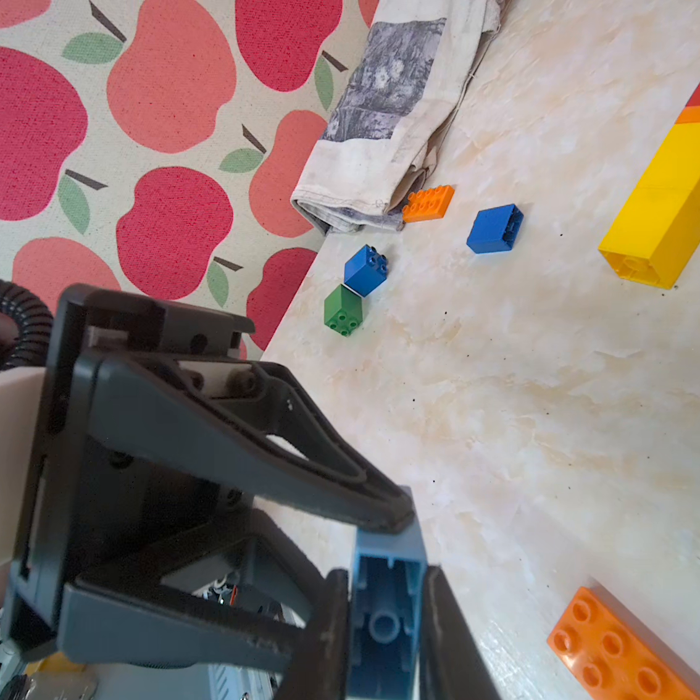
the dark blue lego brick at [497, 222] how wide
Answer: about 3.7 cm
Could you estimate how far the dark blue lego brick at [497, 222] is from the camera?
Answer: about 34.4 cm
